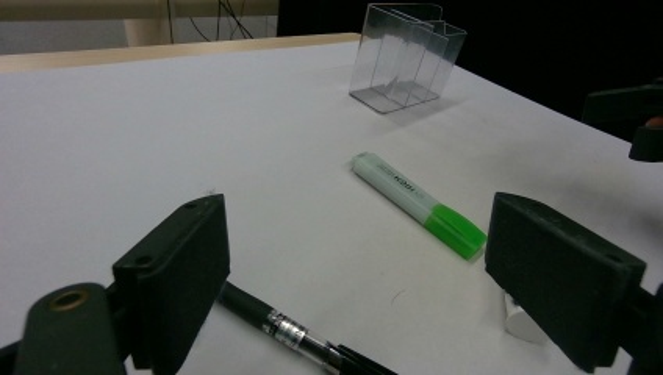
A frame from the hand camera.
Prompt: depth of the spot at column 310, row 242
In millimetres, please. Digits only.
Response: 221

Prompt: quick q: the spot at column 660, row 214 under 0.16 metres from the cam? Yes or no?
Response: No.

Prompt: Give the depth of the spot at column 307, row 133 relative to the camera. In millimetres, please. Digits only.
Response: 326

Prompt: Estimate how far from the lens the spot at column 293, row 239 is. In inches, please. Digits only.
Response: 8.7

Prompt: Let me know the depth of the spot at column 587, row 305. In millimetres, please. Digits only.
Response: 69

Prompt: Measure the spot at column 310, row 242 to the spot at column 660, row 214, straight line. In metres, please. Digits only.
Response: 0.352

